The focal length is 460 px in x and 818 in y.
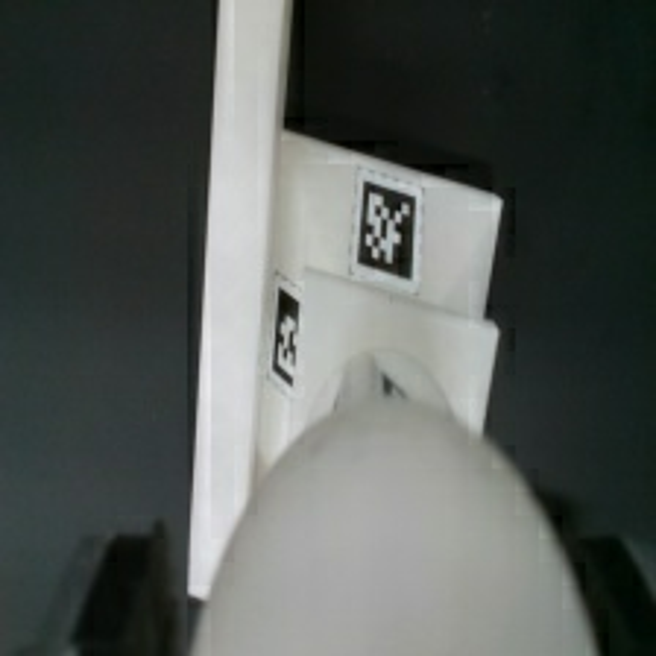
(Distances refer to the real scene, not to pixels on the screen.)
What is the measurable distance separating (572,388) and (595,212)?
0.04 m

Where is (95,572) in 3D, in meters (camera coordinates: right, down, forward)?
(-0.038, 0.022, 0.074)

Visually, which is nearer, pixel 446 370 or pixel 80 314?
pixel 446 370

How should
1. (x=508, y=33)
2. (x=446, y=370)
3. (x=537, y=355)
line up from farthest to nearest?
(x=537, y=355) → (x=508, y=33) → (x=446, y=370)

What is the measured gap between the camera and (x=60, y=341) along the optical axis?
0.20 meters

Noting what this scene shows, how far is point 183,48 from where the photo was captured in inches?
7.01

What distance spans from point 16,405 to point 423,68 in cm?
19.0

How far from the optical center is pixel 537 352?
0.20m

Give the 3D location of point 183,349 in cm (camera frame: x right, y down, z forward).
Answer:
(-6.4, 0.7, 19.8)

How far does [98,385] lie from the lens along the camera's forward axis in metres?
0.20

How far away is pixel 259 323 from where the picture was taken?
0.17 meters

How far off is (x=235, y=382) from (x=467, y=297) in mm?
89

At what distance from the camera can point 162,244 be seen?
19.0cm

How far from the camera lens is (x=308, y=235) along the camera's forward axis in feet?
0.57

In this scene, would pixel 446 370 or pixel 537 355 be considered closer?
pixel 446 370

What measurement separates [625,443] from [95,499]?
9.26 inches

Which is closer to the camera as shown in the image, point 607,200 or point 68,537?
point 607,200

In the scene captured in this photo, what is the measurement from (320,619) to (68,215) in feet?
0.56

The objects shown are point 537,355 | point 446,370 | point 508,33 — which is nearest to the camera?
point 446,370

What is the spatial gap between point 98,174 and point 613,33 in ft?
0.67

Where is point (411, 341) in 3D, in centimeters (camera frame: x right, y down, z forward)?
(2.2, 0.3, 13.0)

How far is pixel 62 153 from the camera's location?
185 millimetres

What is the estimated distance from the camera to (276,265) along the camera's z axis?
0.592 ft
